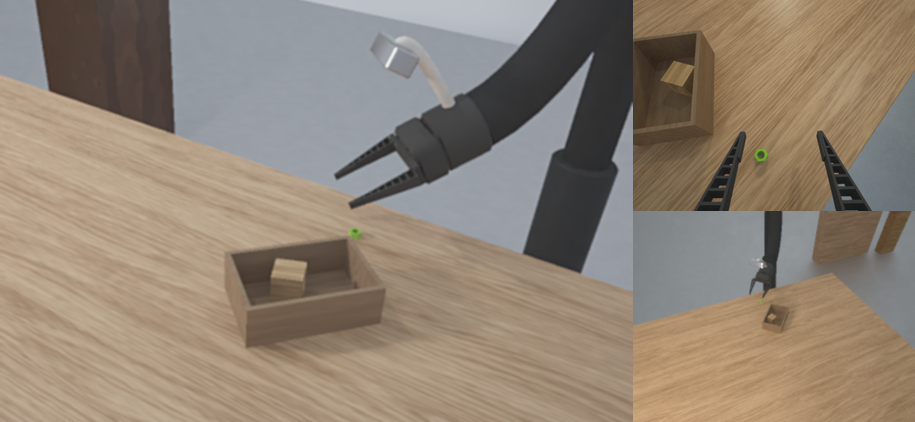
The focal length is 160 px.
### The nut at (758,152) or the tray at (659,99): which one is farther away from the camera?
Looks like the tray.

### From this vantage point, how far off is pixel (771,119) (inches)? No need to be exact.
It's roughly 8 inches from the lens.

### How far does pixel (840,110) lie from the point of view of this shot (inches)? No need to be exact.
It's 8 inches away.

